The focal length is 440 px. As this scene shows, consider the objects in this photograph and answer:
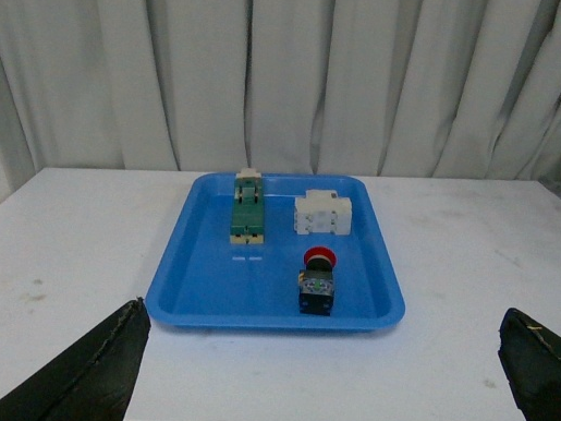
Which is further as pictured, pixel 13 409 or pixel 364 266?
pixel 364 266

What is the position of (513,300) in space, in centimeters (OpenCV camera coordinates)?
(26.3, 10.2, 48.9)

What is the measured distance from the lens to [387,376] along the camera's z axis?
39.7cm

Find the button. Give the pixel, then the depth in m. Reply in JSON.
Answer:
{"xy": [318, 281], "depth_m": 0.457}

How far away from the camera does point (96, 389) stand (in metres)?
0.077

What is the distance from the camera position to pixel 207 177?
66.5 centimetres

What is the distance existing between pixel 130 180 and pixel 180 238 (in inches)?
10.15

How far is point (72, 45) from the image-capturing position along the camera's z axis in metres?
0.629

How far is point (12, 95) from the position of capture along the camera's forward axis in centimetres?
67.7

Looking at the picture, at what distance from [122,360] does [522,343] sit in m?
0.083

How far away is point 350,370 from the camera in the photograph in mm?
402

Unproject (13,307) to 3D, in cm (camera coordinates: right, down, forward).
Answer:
(-28.9, 10.5, 46.5)

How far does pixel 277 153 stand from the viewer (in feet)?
2.386

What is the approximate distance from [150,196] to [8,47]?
298mm

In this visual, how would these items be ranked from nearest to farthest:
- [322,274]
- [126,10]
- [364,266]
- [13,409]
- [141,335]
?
[13,409] → [141,335] → [322,274] → [364,266] → [126,10]

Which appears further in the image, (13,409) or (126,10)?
(126,10)

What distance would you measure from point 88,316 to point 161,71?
38.3 centimetres

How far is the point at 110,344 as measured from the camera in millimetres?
81
